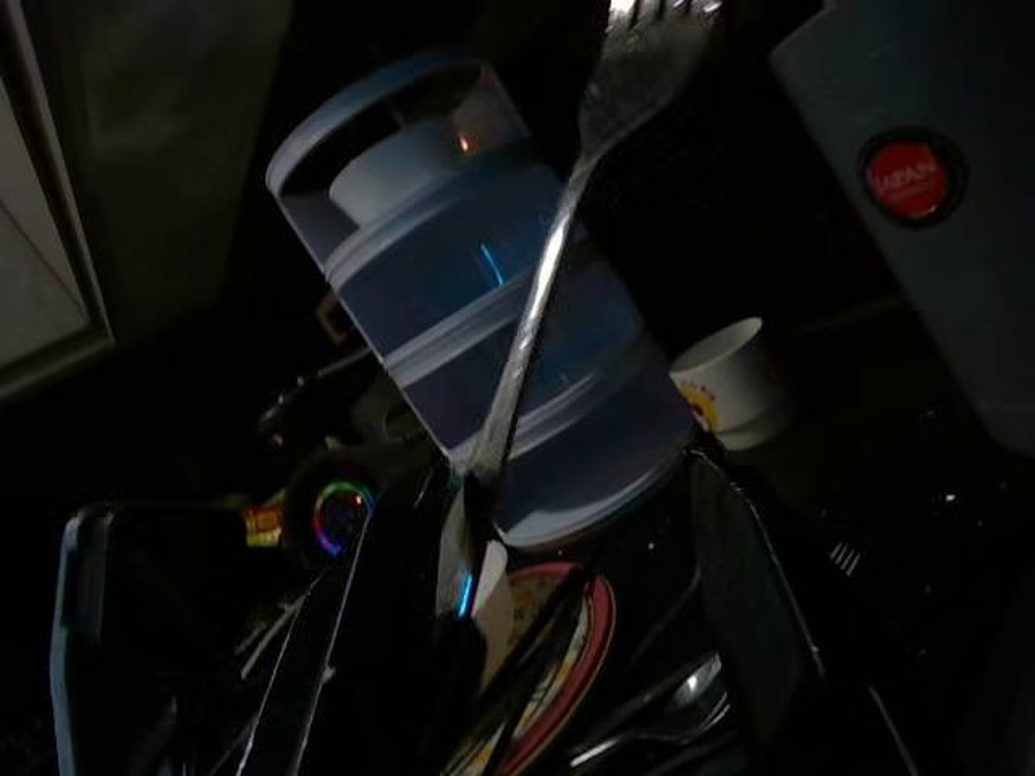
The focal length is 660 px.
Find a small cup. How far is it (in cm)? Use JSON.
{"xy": [728, 375], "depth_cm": 49.3}
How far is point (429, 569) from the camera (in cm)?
8.0
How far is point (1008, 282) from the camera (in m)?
0.280
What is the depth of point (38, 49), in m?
0.576
